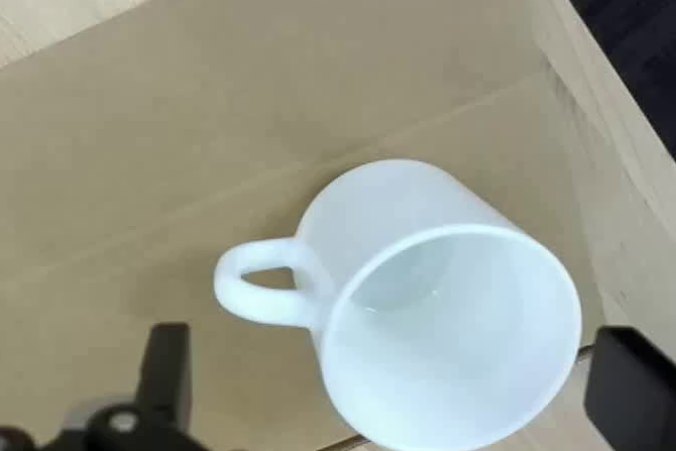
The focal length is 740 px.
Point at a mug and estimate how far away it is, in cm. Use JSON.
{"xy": [435, 303], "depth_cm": 29.3}
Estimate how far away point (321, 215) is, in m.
0.270
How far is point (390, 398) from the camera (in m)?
0.245
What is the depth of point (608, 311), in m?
0.419
